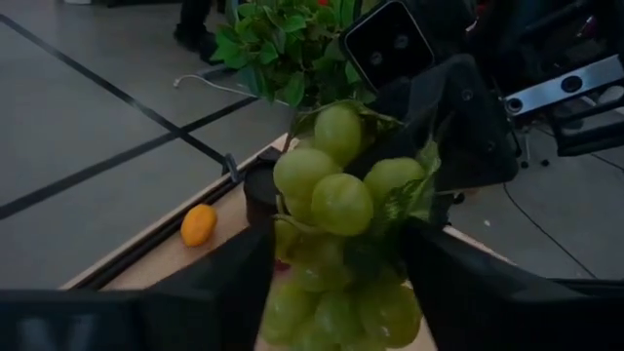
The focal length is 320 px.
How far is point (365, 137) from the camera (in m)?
0.122
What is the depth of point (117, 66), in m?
2.474
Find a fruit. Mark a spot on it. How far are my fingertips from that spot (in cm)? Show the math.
Where the fingertips would meet: pixel (343, 233), depth ~ 11.0 cm
Fruit: pixel (341, 208), depth ~ 9.7 cm
Forward = object depth - fingertip depth = 9.7 - 11.0 = -1.3 cm
Right of the fingertips ~ -0.2 cm
Down from the fingertips ~ -1.0 cm
Distance = sqrt(forward**2 + right**2 + down**2) = sqrt((-1.3)**2 + (-0.2)**2 + (-1.0)**2) = 1.7 cm
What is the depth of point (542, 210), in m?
2.657
